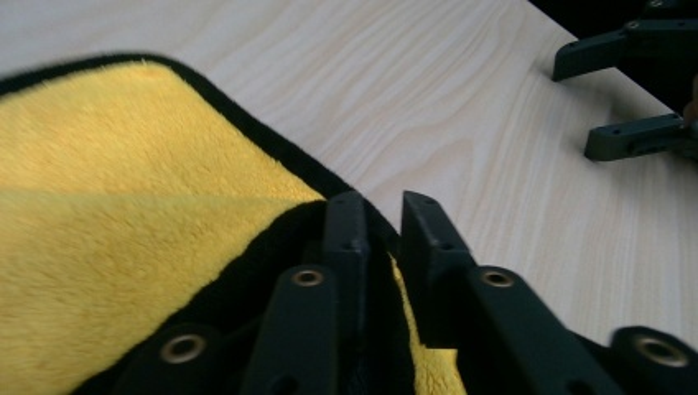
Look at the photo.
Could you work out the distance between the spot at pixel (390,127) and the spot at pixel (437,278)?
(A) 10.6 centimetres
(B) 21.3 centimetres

(A) 10.6 centimetres

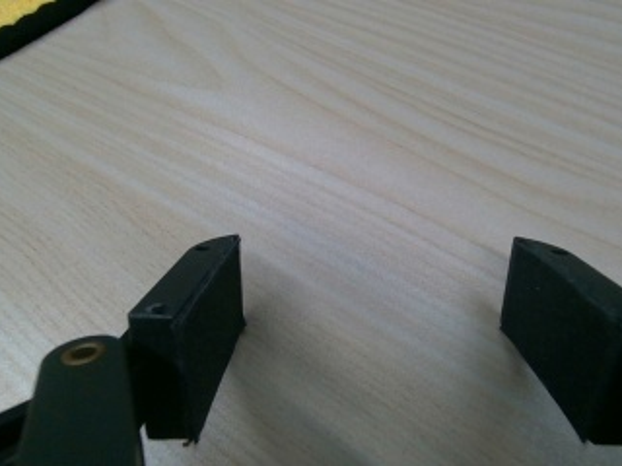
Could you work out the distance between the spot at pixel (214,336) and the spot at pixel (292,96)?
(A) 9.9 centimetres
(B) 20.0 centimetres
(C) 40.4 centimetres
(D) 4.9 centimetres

(A) 9.9 centimetres

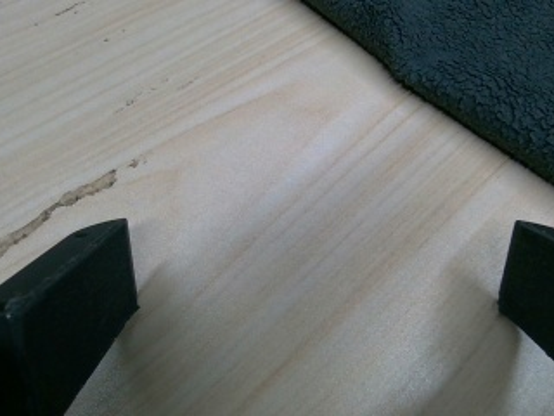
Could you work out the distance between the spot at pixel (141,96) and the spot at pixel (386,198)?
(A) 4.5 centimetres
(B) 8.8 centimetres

(B) 8.8 centimetres

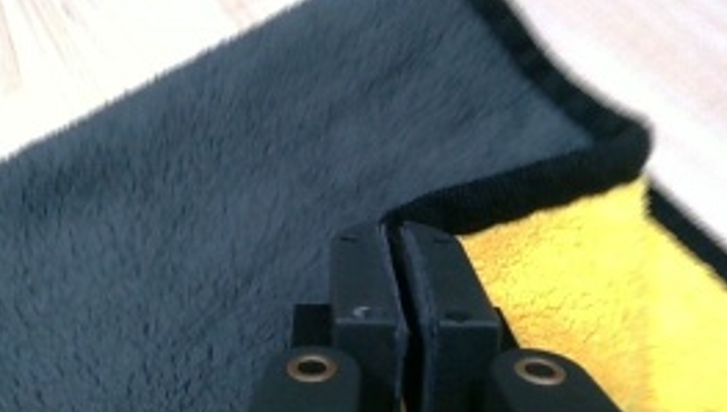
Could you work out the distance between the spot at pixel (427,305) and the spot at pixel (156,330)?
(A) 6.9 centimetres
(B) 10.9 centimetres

(A) 6.9 centimetres

